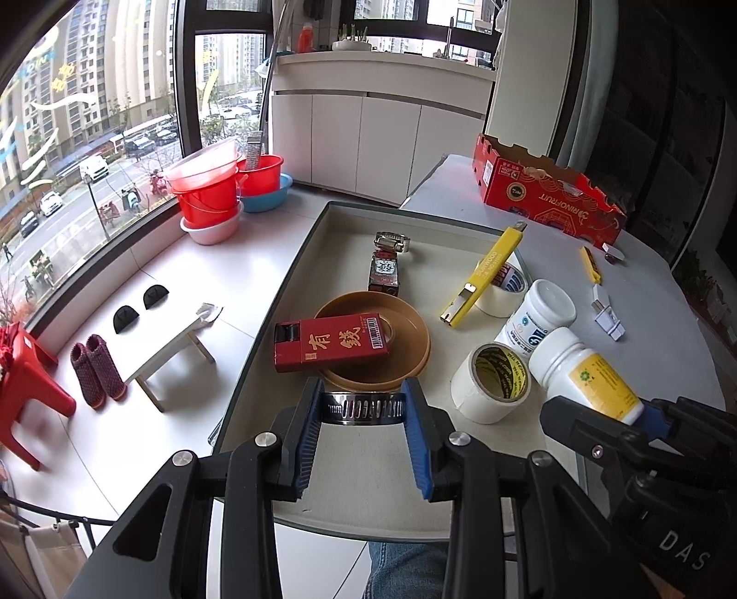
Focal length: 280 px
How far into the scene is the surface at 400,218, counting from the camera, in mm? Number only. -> 289
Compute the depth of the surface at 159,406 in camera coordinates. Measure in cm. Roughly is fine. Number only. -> 64
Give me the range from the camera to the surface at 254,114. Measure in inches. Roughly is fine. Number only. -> 49
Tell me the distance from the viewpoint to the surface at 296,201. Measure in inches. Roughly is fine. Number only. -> 58
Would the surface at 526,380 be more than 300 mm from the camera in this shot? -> no
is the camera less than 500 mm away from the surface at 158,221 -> no
